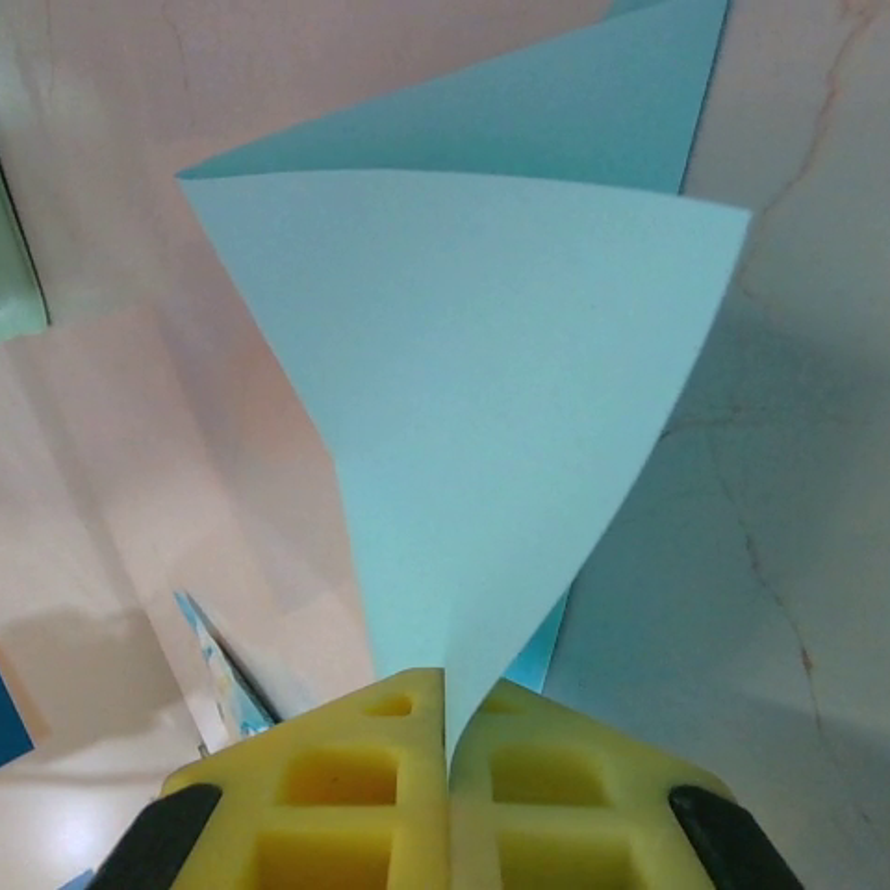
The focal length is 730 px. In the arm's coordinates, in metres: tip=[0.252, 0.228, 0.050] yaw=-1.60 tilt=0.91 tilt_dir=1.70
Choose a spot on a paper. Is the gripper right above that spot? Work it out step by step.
Paper: pixel (483, 314)
Going straight down, the gripper lands at: (643, 573)
Gap right in the picture ~ -0.030 m
Gap up in the picture ~ 0.036 m
Picture right, in the arm's axes = (cos(yaw), sin(yaw)) = (cos(-1.60), sin(-1.60)) = (-0.029, -1.000)
Picture up, in the arm's axes = (-sin(yaw), cos(yaw)) = (1.000, -0.029)
Move = gap right * picture right + gap up * picture up = -0.030 * (-0.029, -1.000) + 0.036 * (1.000, -0.029) = (0.037, 0.029) m
Target = tip + move = (0.252, 0.228) + (0.037, 0.029) = (0.289, 0.257) m
Distance to move = sqrt(0.037**2 + 0.029**2) = 0.047 m
Lined up (within 0.02 m)? 0.047 >= 0.02, so no
